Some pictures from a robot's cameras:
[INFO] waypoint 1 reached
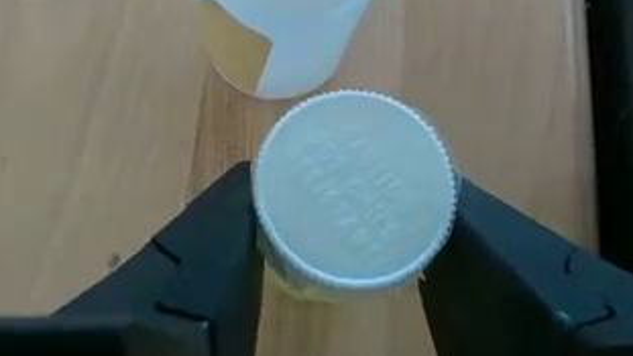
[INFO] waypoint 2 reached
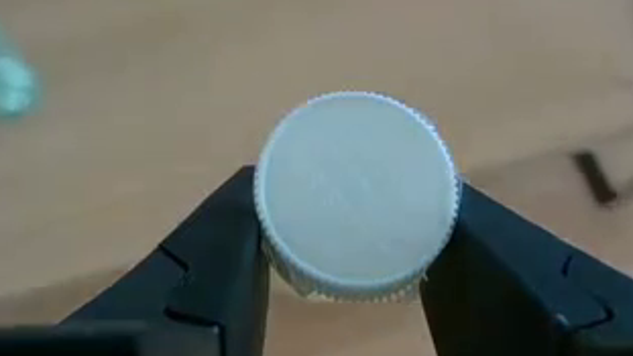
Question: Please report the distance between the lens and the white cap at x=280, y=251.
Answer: approximately 3.4 inches

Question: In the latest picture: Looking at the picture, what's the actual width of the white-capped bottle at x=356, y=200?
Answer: approximately 1.1 inches

